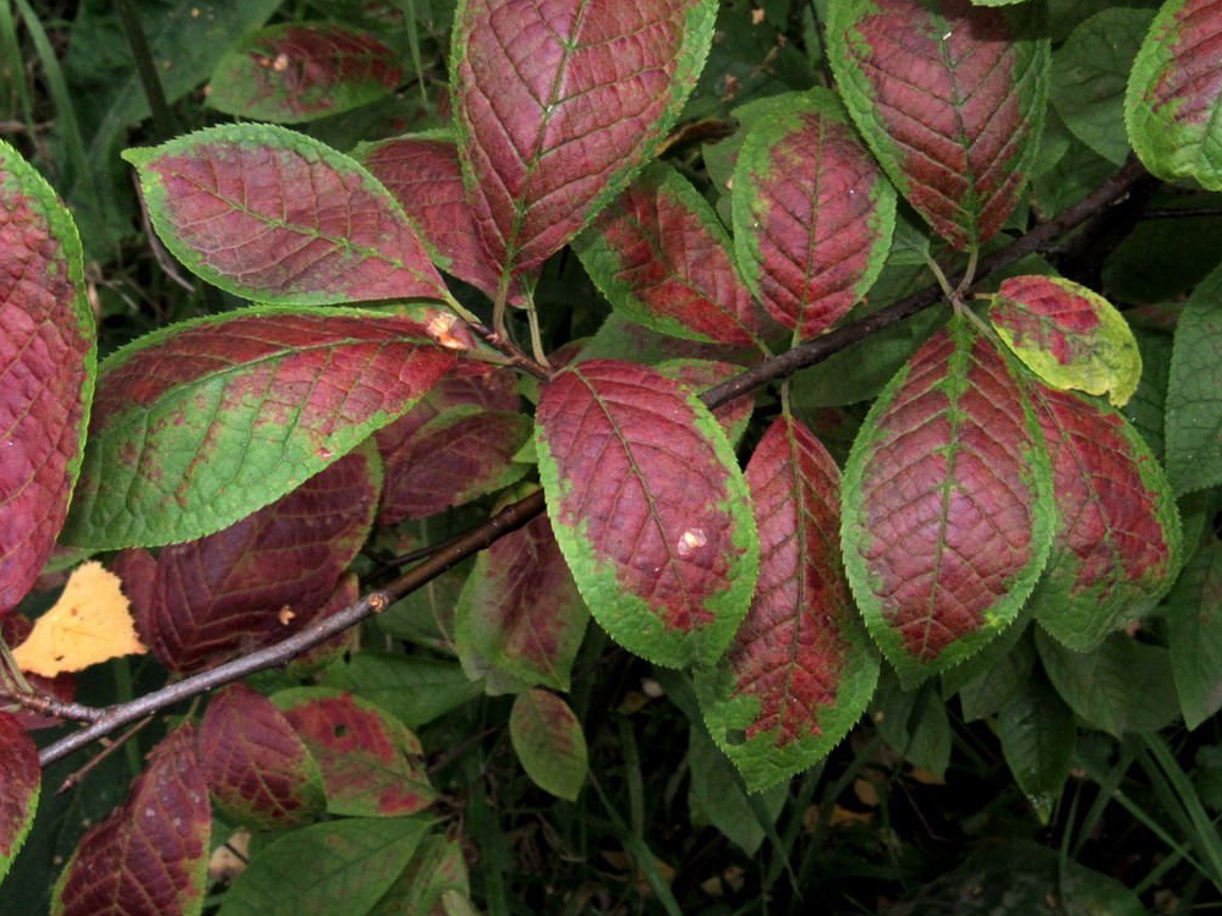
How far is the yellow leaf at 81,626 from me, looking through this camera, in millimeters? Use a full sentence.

The distance between the lens and the yellow leaf at 81,626 is 323 millimeters.

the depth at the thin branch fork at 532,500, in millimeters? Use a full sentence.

Relative to the camera, the thin branch fork at 532,500 sits at a depth of 301 millimeters.

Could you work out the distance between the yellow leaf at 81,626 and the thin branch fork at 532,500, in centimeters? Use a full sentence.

Between the yellow leaf at 81,626 and the thin branch fork at 532,500, the distance is 9 centimeters.

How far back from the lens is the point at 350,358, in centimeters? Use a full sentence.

In camera coordinates, the point at 350,358 has a depth of 27 centimeters.

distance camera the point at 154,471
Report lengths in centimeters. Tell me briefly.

The point at 154,471 sits 26 centimeters from the camera.

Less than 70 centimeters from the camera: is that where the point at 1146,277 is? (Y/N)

Y

